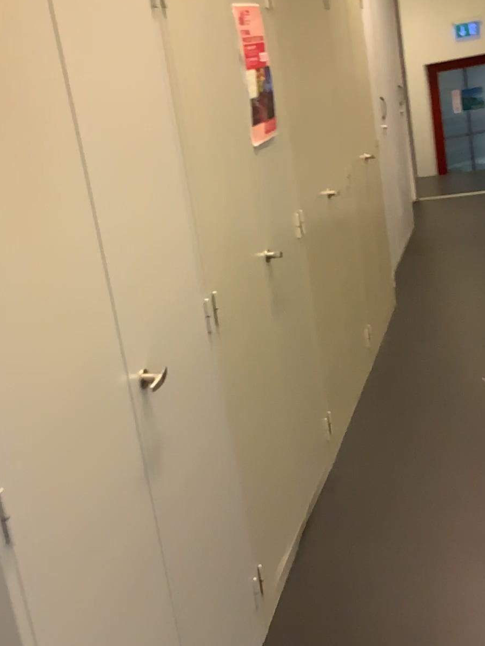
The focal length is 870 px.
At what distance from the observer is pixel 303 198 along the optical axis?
10.8ft

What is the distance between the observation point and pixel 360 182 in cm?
453

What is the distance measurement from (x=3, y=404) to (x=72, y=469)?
0.24m

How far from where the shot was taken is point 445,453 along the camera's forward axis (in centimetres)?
330

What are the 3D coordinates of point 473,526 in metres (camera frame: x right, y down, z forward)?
(0.73, 0.64, 2.81)

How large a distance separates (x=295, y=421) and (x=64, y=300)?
5.20 feet

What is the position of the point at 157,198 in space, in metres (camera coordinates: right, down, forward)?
(-0.19, -0.28, 1.97)

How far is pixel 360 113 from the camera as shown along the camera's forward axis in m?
4.94

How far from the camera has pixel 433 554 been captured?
2704 millimetres

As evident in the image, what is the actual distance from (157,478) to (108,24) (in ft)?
3.18

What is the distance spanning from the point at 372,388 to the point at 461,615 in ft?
5.53

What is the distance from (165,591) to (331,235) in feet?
6.93

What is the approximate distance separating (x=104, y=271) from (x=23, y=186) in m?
0.31

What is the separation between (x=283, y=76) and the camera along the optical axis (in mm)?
3111

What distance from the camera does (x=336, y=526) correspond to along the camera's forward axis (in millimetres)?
2948

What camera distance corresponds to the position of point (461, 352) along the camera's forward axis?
4240mm

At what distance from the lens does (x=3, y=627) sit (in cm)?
135

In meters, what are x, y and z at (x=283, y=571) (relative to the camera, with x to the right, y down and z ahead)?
(0.12, 0.76, 2.72)
